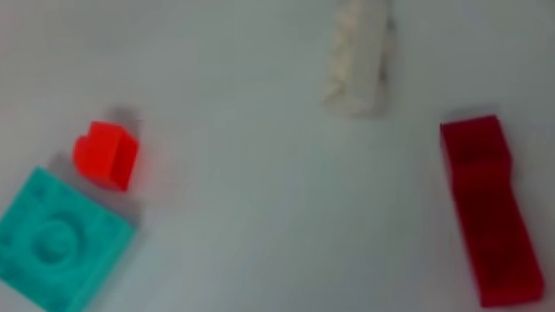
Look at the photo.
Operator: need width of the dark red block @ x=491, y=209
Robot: I'd put it at 15 millimetres.
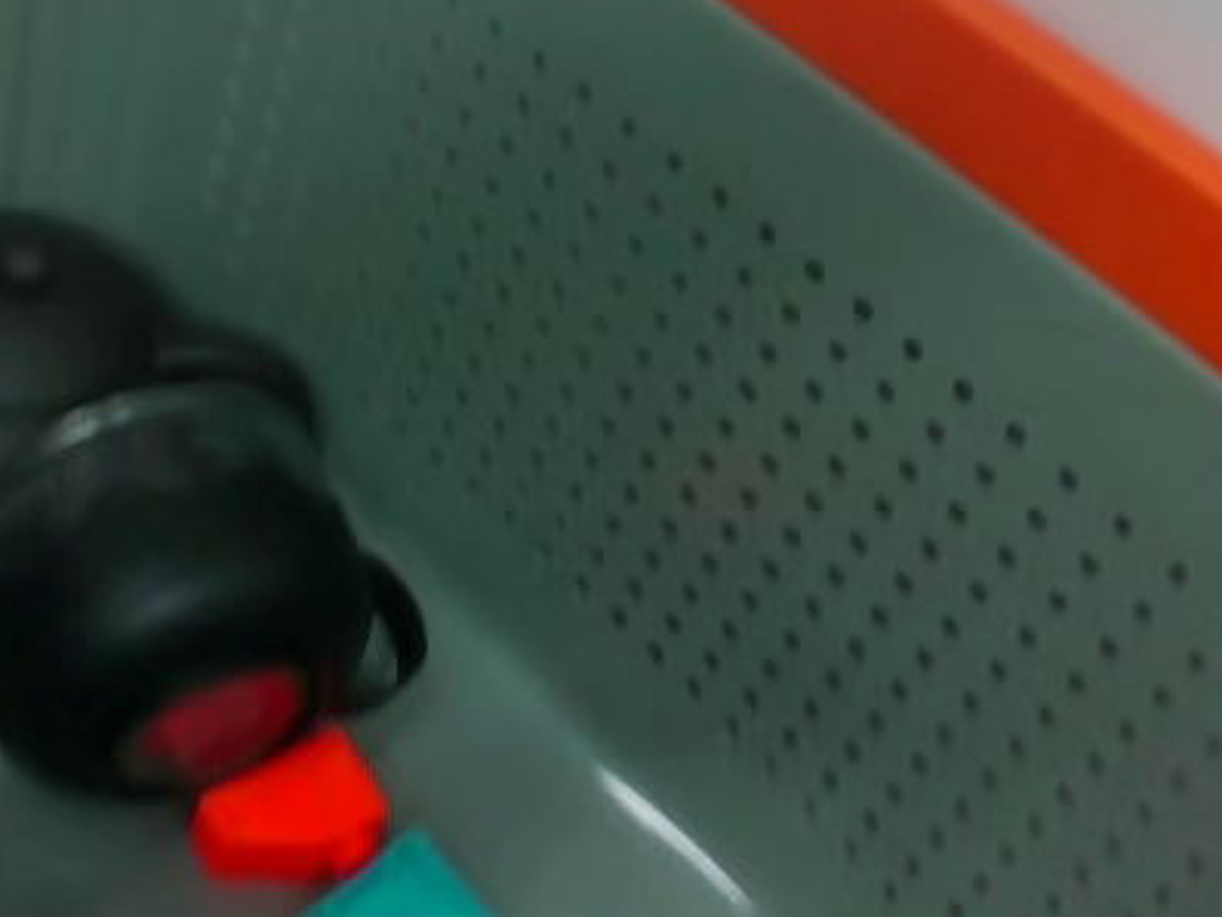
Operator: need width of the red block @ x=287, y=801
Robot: I'd put it at 36 millimetres.
